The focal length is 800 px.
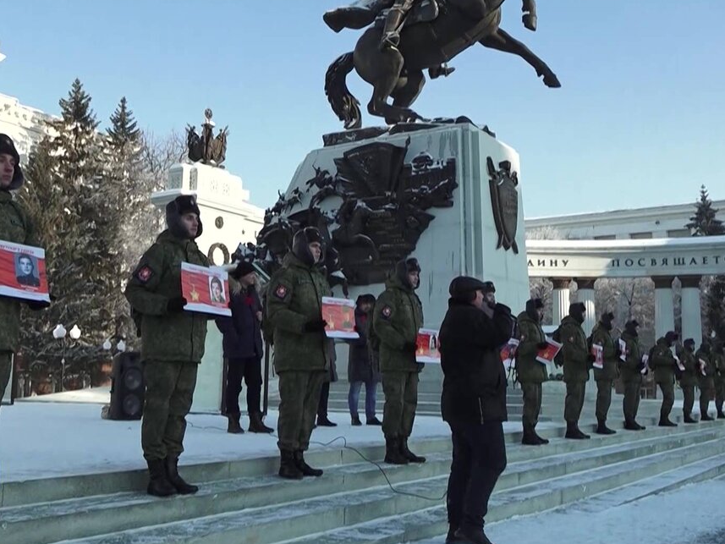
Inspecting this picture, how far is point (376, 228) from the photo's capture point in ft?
51.1

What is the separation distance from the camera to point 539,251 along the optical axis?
105 feet

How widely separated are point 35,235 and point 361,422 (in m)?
7.37

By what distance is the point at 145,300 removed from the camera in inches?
207

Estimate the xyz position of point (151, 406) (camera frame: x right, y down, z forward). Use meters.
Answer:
(-1.37, 0.87, 5.22)

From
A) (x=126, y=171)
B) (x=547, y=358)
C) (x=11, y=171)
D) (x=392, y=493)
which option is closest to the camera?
(x=11, y=171)

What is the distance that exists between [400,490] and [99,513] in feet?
9.36

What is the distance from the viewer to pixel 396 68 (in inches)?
629

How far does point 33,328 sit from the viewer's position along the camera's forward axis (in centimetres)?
3067

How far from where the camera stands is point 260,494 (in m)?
5.52

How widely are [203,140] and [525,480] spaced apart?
85.4 ft

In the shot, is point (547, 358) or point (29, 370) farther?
point (29, 370)

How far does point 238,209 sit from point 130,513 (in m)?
28.0

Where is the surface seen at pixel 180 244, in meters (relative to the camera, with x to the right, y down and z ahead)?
(-1.27, -0.19, 5.62)

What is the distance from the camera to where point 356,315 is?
11353 millimetres

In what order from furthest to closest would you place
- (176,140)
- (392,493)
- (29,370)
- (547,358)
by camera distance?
(176,140)
(29,370)
(547,358)
(392,493)

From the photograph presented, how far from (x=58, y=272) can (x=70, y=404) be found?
54.4ft

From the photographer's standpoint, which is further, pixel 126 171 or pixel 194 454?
pixel 126 171

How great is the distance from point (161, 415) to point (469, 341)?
2078 mm

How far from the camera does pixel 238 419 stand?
930 cm

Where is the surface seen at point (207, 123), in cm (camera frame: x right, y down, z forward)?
(-605, -582, 3133)

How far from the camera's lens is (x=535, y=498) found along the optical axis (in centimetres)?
696

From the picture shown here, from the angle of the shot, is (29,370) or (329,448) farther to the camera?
(29,370)
